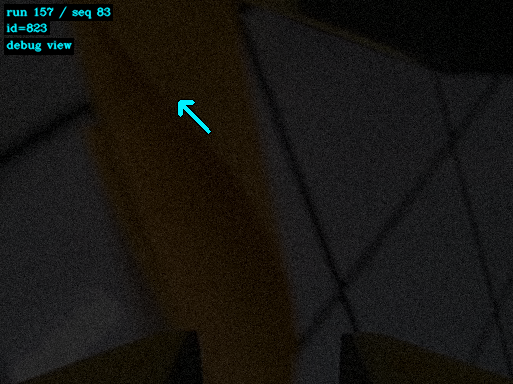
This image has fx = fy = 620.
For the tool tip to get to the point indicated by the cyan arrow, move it 21 millimeters left, 14 millimeters up and 66 millimeters forward.
